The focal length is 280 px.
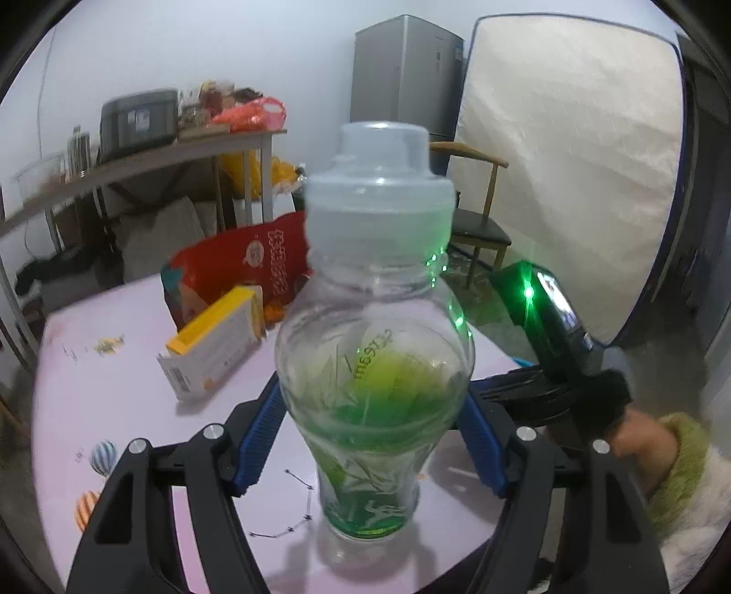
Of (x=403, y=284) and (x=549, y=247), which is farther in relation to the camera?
(x=549, y=247)

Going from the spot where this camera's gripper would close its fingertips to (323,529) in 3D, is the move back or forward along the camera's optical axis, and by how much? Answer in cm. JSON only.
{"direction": "forward", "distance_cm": 2.7}

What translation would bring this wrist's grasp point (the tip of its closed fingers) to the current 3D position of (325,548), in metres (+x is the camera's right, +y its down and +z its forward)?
(-0.028, 0.136, 0.014)

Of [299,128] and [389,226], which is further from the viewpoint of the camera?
[299,128]

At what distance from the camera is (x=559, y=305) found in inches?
5.42

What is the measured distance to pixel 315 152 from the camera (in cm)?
190.8

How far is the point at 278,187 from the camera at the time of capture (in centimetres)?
153.6

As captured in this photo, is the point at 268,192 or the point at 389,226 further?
the point at 268,192

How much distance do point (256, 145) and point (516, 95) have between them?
1.485 metres

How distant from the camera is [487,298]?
1.340 m

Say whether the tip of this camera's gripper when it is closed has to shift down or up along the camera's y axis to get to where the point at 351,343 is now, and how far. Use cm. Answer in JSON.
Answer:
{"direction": "up", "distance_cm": 2.5}

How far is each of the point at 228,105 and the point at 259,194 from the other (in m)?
0.594

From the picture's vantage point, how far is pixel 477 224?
3.353 ft

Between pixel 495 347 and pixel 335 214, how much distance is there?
0.337 m

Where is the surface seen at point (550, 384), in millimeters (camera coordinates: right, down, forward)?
(108, 45, 134)

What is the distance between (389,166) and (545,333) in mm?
133

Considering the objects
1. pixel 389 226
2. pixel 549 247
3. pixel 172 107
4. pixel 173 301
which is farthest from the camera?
pixel 549 247

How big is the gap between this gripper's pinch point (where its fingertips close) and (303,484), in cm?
12.9

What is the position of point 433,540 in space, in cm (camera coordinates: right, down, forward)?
(5.1, 17.3, 15.2)

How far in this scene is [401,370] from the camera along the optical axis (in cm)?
7.5

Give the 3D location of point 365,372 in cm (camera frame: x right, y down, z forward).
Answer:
(0.0, 1.7, 7.5)

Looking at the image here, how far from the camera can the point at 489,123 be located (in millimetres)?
1318

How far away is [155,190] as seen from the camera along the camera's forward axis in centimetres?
117.3

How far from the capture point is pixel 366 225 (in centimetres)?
6.6

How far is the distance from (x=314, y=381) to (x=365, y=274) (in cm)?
3.4

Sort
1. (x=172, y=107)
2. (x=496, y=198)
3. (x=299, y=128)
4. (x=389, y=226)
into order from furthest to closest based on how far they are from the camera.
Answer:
(x=299, y=128)
(x=496, y=198)
(x=172, y=107)
(x=389, y=226)

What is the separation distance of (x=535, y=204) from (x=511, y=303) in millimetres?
1477
